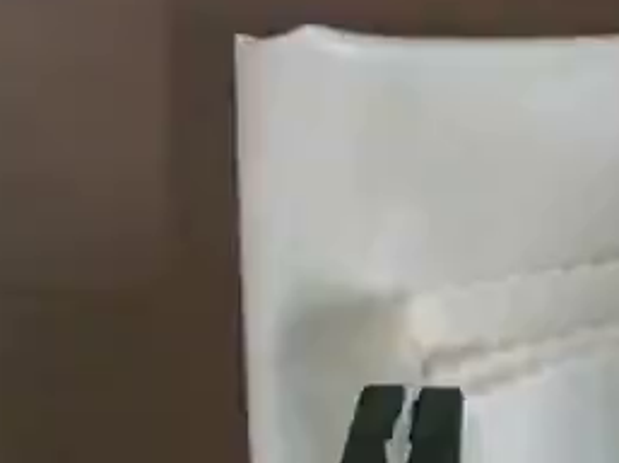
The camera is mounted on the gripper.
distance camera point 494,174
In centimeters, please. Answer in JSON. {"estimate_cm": 18.5}
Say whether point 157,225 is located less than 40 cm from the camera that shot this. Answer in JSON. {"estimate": true}
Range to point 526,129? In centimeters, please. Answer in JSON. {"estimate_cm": 18.5}
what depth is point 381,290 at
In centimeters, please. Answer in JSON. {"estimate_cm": 18.5}
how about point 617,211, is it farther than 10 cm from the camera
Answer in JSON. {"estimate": true}
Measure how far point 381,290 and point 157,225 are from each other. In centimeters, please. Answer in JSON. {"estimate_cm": 4.5}
